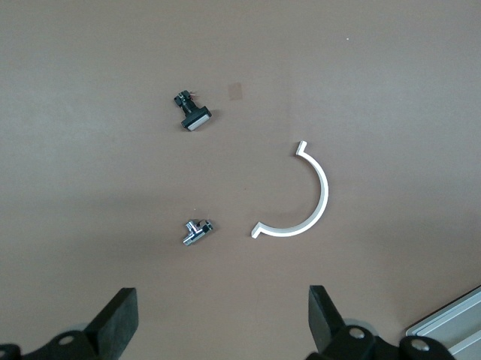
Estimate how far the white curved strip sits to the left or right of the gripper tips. Right by 1.7in.
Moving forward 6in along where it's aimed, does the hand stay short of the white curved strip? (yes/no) Yes.
